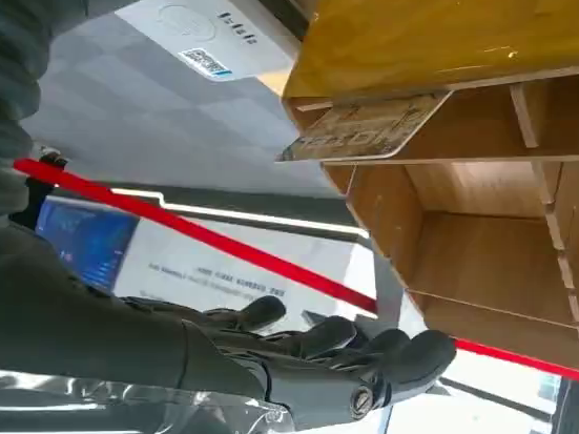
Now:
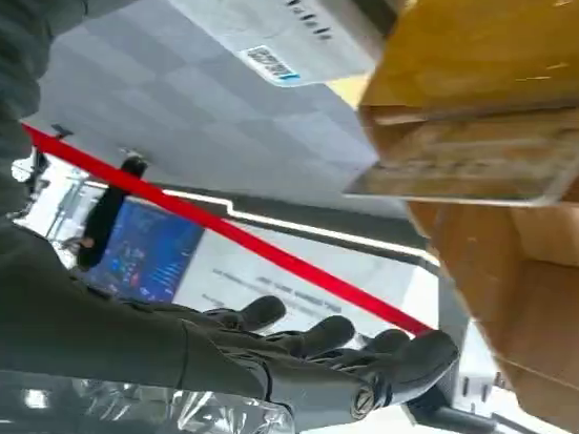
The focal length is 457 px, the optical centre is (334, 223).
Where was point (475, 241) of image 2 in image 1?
[382, 198]
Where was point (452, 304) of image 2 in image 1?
[385, 272]
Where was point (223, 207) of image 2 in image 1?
[155, 200]
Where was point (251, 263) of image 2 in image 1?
[190, 255]
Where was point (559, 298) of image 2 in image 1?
[450, 238]
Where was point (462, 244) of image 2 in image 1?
[372, 200]
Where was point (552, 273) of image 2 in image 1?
[444, 220]
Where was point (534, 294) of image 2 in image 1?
[432, 238]
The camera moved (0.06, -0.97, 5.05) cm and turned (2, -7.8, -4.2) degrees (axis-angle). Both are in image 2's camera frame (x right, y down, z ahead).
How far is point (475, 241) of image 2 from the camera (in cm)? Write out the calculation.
Match in image 1: (382, 198)
Lens distortion: small
With the camera's turn undone = (382, 198) rotated by (-2, 7.8, 4.2) degrees = (447, 220)
Shift in x = 447 - 475 = -28 px
Pixels from centre = 447 - 334 = 113 px
Depth = (focal length × move right - pixels from centre × move ahead) / shift = (457 × 0.06 - 113 × 5.05) / (-28) = (27.42 - 570.65) / (-28) = -543.23 / (-28) = 19.4 cm
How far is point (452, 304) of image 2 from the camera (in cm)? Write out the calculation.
Match in image 1: (385, 272)
Lens distortion: small
With the camera's turn undone = (385, 272) rotated by (-2, 7.8, 4.2) degrees = (445, 296)
Shift in y = 296 - 304 = -8 px, too small to triangulate
Depth by eye ≈ 127.1 cm
